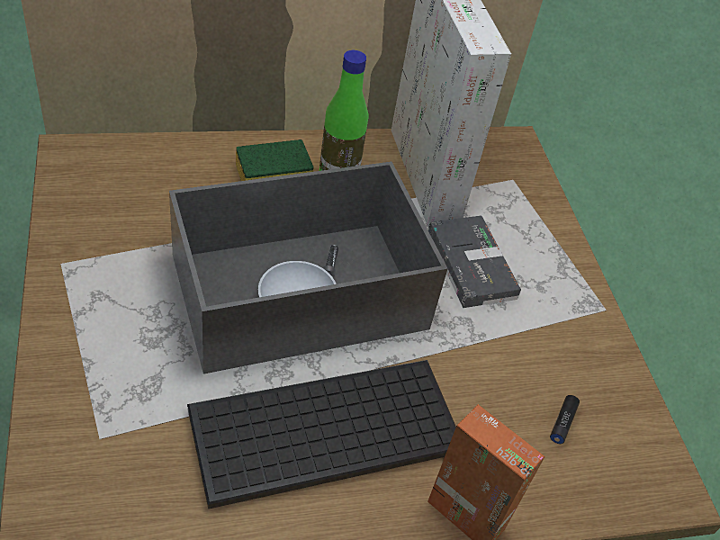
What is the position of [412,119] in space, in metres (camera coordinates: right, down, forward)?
(0.079, -0.226, 1.291)

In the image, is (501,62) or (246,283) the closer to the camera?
(501,62)

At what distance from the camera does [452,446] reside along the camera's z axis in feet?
2.87

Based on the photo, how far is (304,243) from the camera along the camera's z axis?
3.965 feet

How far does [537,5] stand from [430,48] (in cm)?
34.2

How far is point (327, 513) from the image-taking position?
94.5 cm

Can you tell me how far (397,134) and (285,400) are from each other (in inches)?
21.11

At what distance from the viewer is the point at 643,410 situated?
1091 mm

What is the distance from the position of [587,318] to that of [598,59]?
1.88 metres

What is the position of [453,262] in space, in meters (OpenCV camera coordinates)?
(0.129, -0.011, 1.192)

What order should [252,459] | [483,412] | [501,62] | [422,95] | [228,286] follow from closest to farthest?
[483,412]
[252,459]
[501,62]
[228,286]
[422,95]

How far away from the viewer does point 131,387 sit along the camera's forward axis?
1021mm

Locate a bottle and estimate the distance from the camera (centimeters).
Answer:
(346, 117), 117.4 centimeters

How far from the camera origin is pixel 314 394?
3.363 ft

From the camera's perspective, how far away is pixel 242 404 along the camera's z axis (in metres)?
1.00

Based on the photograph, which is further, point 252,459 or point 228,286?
point 228,286

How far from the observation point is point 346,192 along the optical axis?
1176mm

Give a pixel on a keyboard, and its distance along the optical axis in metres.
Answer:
(319, 432), 0.991 metres

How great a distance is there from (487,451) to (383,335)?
30.3 centimetres
